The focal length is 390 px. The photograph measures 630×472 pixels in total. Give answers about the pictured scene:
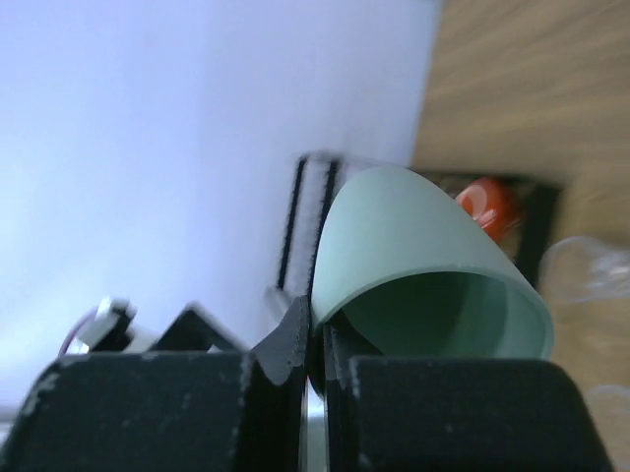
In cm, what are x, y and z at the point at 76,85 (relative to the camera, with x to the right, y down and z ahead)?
(-43.9, -30.6, 67.3)

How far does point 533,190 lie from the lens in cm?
43.2

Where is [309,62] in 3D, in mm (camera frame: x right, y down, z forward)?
(-23, -395, 779)

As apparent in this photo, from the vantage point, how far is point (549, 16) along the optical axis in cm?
51.0

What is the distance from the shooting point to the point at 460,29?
70.1 centimetres

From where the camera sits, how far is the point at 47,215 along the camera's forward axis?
706mm

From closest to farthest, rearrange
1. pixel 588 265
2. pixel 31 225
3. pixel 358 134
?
1. pixel 588 265
2. pixel 31 225
3. pixel 358 134

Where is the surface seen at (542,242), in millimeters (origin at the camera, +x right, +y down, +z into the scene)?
(267, -15, 458)

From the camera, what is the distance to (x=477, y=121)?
24.63 inches

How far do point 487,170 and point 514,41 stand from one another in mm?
197

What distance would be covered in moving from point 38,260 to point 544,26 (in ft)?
3.04

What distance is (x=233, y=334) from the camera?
2.827 ft

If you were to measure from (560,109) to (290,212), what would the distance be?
1.549ft

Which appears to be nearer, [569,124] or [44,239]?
[569,124]

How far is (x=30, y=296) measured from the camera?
2.385ft

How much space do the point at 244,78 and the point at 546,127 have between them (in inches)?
21.53

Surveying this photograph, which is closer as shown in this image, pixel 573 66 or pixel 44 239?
pixel 573 66

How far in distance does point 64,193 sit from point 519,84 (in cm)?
79.4

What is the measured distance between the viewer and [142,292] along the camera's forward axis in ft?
2.58

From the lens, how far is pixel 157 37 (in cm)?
69.3

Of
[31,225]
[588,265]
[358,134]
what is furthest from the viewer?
[358,134]

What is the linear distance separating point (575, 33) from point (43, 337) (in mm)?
1010

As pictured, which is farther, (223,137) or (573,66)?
(223,137)
